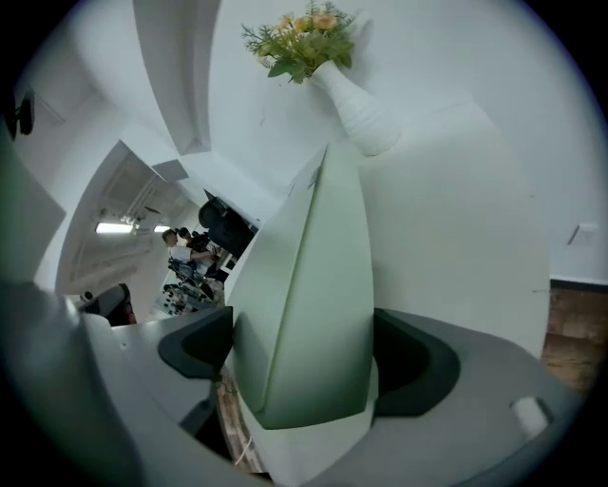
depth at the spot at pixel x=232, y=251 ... 115.2 cm.
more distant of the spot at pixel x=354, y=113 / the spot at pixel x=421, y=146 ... The spot at pixel x=354, y=113.
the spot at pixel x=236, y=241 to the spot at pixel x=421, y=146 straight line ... 129.4 cm.
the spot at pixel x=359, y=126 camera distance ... 22.7 cm.
